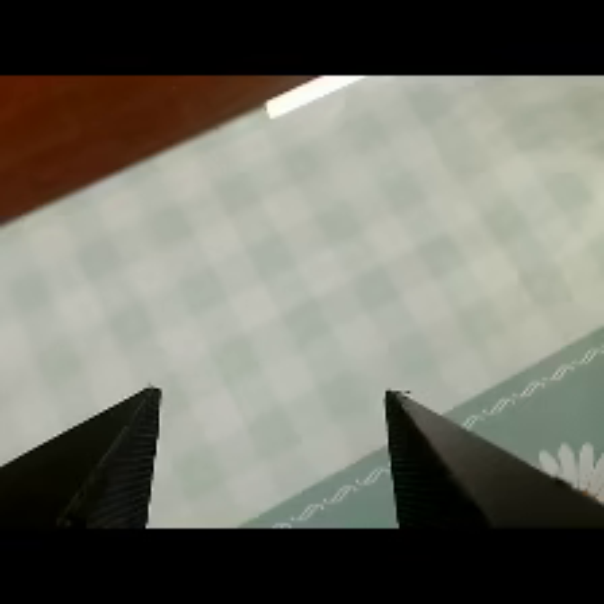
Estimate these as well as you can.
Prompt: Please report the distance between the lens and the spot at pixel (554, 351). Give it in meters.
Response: 0.629 m

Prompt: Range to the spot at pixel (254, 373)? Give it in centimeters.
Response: 61.9 cm

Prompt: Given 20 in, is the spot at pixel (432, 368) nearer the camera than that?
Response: No

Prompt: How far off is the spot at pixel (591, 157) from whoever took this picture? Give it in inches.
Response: 26.8 in

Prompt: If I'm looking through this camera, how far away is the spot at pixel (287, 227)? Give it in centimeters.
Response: 65.7 cm

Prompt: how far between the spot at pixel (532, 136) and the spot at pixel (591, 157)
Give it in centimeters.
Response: 6.5 cm

